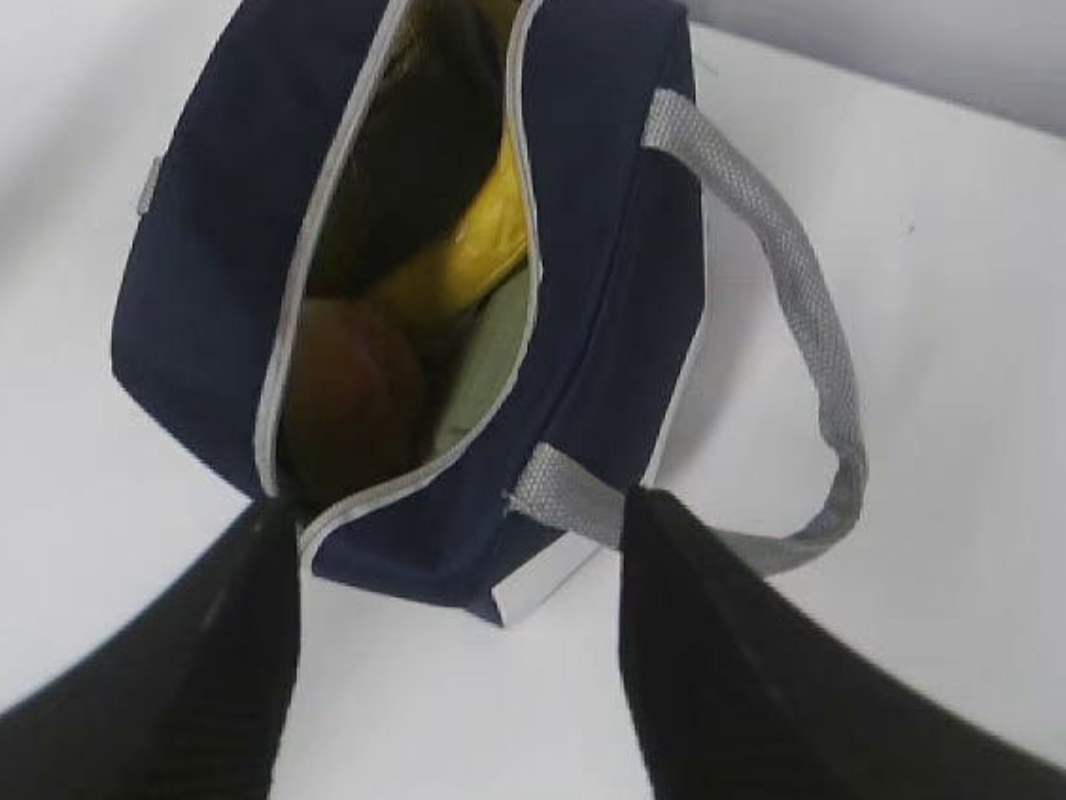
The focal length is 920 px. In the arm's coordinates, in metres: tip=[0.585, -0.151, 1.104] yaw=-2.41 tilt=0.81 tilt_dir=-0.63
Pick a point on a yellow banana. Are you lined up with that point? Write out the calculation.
Yellow banana: pixel (473, 254)
Going straight down, the gripper lands at: (599, 667)
Gap right in the picture ≈ -0.044 m
Gap up in the picture ≈ 0.180 m
Picture right, in the arm's axes = (cos(yaw), sin(yaw)) = (cos(-2.41), sin(-2.41)) = (-0.744, -0.668)
Picture up, in the arm's axes = (-sin(yaw), cos(yaw)) = (0.668, -0.744)
Move = gap right × picture right + gap up × picture up = -0.044 × (-0.744, -0.668) + 0.180 × (0.668, -0.744) = (0.153, -0.105) m
Target = tip + move = (0.585, -0.151) + (0.153, -0.105) = (0.738, -0.256) m
Length of the move = √(0.153² + (-0.105)²) = 0.186 m
Lined up (within 0.02 m)? 0.186 ≥ 0.02, so no
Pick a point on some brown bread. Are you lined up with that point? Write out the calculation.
Brown bread: pixel (358, 384)
Going straight down, the gripper lands at: (599, 667)
Gap right in the picture ≈ -0.094 m
Gap up in the picture ≈ 0.115 m
Picture right, in the arm's axes = (cos(yaw), sin(yaw)) = (cos(-2.41), sin(-2.41)) = (-0.744, -0.668)
Picture up, in the arm's axes = (-sin(yaw), cos(yaw)) = (0.668, -0.744)
Move = gap right × picture right + gap up × picture up = -0.094 × (-0.744, -0.668) + 0.115 × (0.668, -0.744) = (0.147, -0.023) m
Target = tip + move = (0.585, -0.151) + (0.147, -0.023) = (0.732, -0.174) m
Length of the move = √(0.147² + (-0.023)²) = 0.149 m
Lined up (within 0.02 m)? 0.149 ≥ 0.02, so no
